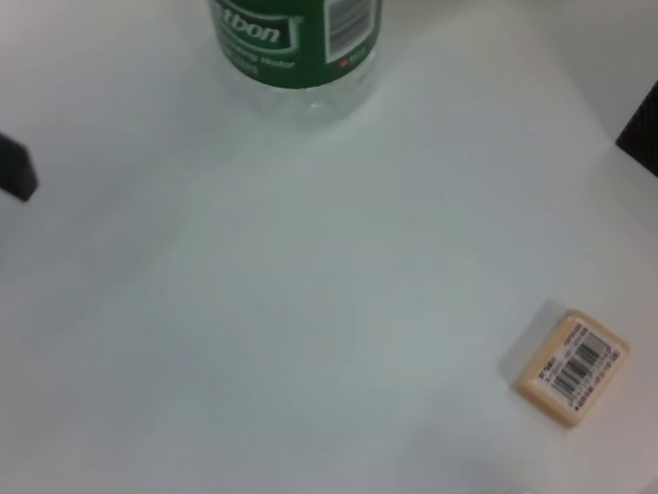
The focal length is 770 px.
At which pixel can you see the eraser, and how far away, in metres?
(573, 367), 0.249 metres

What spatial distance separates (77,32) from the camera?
310mm

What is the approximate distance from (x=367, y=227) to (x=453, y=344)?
5.2 centimetres

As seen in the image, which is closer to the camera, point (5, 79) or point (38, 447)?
point (38, 447)

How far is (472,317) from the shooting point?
0.863 feet

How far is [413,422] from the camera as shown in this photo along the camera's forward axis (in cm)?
25.0

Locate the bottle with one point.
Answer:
[289,27]

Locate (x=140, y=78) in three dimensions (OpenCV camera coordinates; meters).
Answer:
(-0.073, -0.066, 0.301)

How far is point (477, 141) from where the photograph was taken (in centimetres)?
28.8

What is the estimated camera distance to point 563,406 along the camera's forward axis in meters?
0.245

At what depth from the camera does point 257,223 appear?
278 mm

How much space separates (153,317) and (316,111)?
94 mm

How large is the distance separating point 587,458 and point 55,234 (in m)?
0.196

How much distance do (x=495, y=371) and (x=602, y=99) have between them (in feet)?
0.371

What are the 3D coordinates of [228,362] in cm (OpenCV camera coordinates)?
(-3.4, 3.9, 25.9)

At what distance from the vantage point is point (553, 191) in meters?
0.280

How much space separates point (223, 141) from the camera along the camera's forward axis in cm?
29.0
